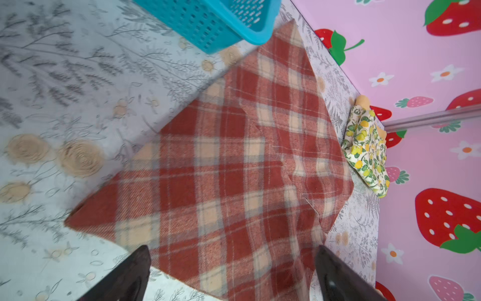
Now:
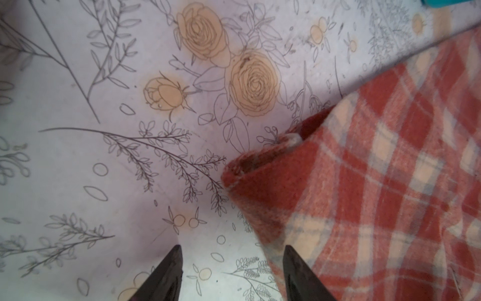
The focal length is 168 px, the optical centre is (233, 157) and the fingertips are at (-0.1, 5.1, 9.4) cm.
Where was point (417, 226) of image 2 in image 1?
[262, 183]
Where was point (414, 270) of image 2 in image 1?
[273, 209]
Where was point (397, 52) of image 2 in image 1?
[196, 89]
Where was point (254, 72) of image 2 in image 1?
[78, 152]
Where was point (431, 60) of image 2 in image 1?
[222, 86]
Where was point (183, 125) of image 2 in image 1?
[35, 202]
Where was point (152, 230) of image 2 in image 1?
[37, 266]
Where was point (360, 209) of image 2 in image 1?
[195, 195]
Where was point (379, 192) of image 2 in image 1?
[217, 176]
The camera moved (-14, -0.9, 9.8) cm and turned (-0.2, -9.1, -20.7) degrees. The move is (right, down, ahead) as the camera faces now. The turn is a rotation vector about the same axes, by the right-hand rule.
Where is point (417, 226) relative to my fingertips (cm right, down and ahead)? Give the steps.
In image 1: (262, 183)
Lens distortion: small
Corrected for the turn = (262, 183) rotated by (0.2, 9.1, 20.7) degrees = (278, 197)
Shift in x = 278 - 417 = -139 px
Pixels from centre = 278 - 233 = 45 px
Depth = (focal length × move right - pixels from centre × move ahead) / shift = (168 × (-14) - 45 × 9.8) / (-139) = (-2352 - 441) / (-139) = -2793 / (-139) = 20.1 cm
Right of the camera ≈ 22.1 cm
Down from the camera ≈ 7.6 cm
From the fingertips = (right, down, depth) - fingertips = (22.1, 7.6, 20.1) - (-0.1, 5.1, 9.4) = (22.2, 2.5, 10.7) cm
Would closing now pinch that exact spot? no
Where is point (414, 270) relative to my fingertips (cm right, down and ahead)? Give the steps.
In image 1: (273, 209)
Lens distortion: small
Corrected for the turn = (273, 209) rotated by (0.2, 9.1, 20.7) degrees = (280, 227)
Shift in x = 280 - 414 = -134 px
Pixels from centre = 280 - 233 = 47 px
Depth = (focal length × move right - pixels from centre × move ahead) / shift = (168 × (-14) - 47 × 9.8) / (-134) = (-2352 - 460.6) / (-134) = -2812.6 / (-134) = 21.0 cm
Right of the camera ≈ 22.7 cm
Down from the camera ≈ 13.1 cm
From the fingertips = (right, down, depth) - fingertips = (22.7, 13.1, 21.0) - (-0.1, 5.1, 9.4) = (22.8, 8.0, 11.6) cm
Would closing now pinch that exact spot? no
